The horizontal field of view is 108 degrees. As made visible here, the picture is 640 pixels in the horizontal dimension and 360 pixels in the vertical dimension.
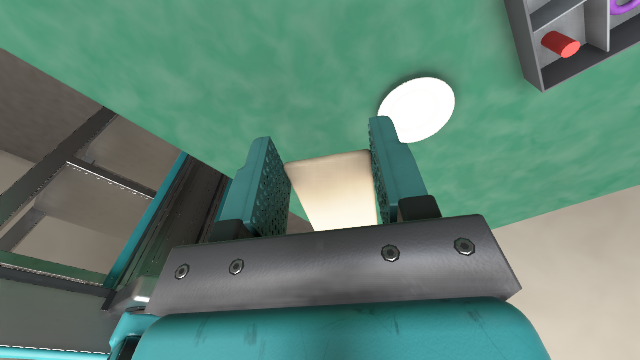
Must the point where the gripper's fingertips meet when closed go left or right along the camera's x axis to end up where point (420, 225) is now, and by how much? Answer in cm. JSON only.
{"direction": "right", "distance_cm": 2.5}

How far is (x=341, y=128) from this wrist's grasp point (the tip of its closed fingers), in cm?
30.0

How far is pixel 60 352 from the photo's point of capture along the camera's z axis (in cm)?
43.5

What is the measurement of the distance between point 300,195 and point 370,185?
4.5 centimetres

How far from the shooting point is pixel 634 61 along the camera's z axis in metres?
0.331

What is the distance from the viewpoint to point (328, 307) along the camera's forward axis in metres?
0.057

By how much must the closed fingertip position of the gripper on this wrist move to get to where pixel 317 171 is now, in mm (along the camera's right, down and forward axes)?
(-4, 10, 4)

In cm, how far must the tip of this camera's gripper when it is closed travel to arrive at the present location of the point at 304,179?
2.1

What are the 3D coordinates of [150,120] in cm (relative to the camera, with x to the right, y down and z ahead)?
(-29.5, -10.4, 40.7)

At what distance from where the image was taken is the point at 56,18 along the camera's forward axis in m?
0.295

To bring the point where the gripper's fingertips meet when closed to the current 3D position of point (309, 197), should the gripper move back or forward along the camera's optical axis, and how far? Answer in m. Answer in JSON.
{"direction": "forward", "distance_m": 0.022}

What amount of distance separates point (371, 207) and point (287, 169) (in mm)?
66

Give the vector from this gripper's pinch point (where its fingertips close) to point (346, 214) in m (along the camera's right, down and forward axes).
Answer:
(0.016, 0.039, 0.037)

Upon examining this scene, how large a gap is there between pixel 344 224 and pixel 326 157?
6.9 centimetres

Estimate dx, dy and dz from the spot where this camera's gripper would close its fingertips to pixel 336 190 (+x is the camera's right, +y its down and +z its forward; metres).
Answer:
(0.008, 0.021, 0.016)

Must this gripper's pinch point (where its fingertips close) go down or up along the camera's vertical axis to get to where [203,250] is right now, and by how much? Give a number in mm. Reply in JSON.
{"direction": "down", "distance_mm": 37}

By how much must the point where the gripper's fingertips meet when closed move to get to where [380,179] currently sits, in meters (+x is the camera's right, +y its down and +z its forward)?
(0.021, 0.014, -0.040)

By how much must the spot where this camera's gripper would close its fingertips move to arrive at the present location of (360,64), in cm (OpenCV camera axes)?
(5.5, -15.1, 20.5)

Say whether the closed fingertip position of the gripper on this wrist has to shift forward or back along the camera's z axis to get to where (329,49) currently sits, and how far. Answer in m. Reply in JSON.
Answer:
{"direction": "forward", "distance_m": 0.190}

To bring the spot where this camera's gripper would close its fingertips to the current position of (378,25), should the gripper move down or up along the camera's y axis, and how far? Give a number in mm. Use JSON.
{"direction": "up", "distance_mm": 183}
